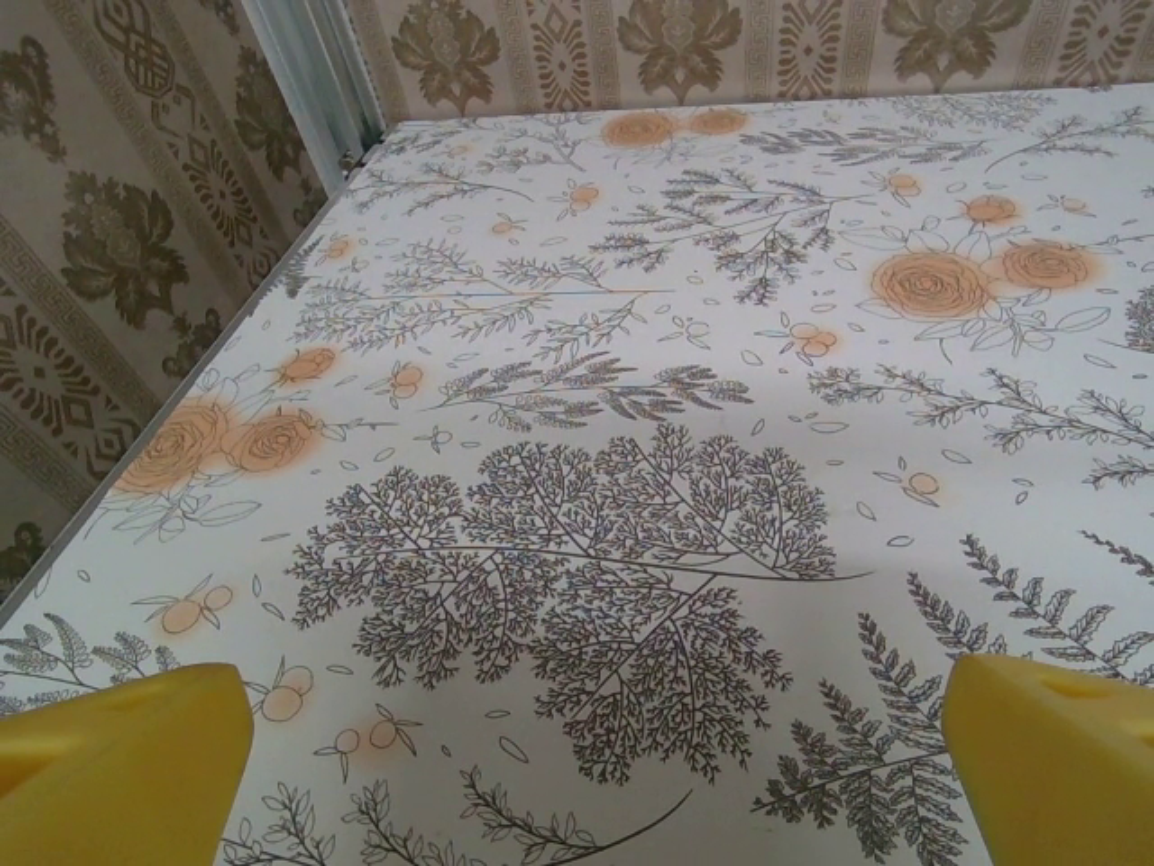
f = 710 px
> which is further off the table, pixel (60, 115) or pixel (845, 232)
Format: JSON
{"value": "pixel (60, 115)"}
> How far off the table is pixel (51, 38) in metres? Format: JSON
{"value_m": 0.096}
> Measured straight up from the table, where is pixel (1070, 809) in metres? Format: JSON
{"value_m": 0.084}
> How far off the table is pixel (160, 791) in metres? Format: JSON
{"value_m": 0.095}
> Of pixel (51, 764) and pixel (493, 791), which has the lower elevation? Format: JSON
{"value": "pixel (493, 791)"}
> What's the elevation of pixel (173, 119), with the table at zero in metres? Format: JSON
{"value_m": 0.046}
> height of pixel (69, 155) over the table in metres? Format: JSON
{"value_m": 0.059}
